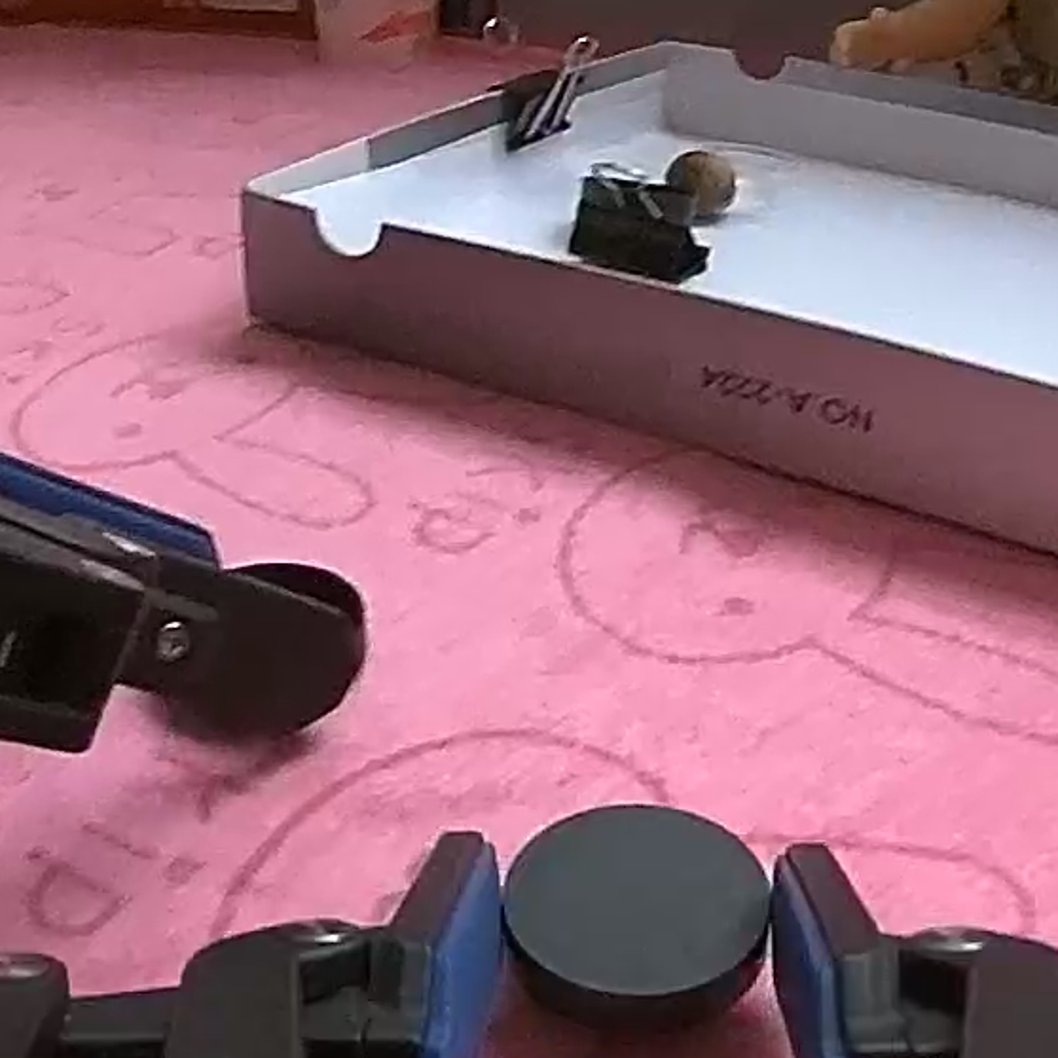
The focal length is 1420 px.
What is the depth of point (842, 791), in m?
0.21
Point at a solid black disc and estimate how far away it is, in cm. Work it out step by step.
Position in the image: (638, 907)
Edges: (637, 806), (637, 1032)
Span in pixels = 1032 - 806 = 226 px
Real span ~ 2.6 cm
Distance = focal length * real span / span in pixels = 1420 * 2.6 / 226 = 16.3 cm
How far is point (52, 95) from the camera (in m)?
0.58
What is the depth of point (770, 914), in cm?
14.7
